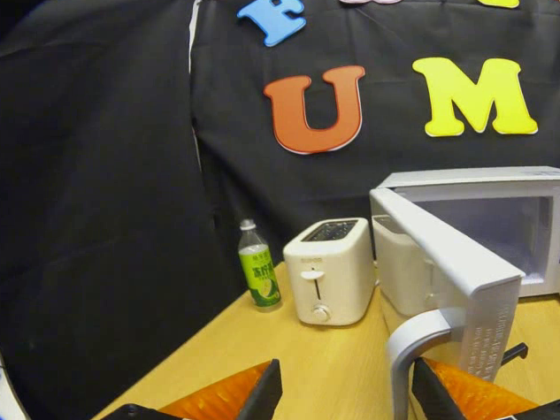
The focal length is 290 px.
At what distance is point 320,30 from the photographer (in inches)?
29.00

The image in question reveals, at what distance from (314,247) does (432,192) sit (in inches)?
7.76

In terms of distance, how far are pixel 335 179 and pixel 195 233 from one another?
452 mm

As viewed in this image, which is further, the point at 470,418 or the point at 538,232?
the point at 538,232

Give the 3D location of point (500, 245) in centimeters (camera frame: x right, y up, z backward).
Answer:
(44.1, -7.3, -44.1)

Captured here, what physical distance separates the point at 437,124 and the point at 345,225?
0.446 meters

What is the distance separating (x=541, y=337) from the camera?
226 millimetres

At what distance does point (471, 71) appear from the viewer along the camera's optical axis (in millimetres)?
589

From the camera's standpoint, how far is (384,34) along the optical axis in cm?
67.0

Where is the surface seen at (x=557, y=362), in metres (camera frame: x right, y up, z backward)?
(0.330, -0.213, -0.167)

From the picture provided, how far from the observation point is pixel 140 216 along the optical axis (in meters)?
0.731

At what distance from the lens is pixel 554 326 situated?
0.231 metres

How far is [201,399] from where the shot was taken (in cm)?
9.0

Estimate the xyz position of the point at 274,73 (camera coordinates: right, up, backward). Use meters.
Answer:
(-0.044, 0.483, -0.799)

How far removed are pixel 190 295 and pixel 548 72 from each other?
1.366 metres

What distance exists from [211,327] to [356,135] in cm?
64.5

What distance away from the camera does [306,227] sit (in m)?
0.809

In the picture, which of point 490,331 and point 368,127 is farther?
point 368,127

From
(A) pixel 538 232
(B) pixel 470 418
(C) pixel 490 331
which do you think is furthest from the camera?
(A) pixel 538 232

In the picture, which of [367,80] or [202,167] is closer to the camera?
[367,80]

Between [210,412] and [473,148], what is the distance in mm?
824

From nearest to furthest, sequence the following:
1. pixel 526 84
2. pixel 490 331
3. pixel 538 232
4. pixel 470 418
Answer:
pixel 470 418 < pixel 490 331 < pixel 538 232 < pixel 526 84

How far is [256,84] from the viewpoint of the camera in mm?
818
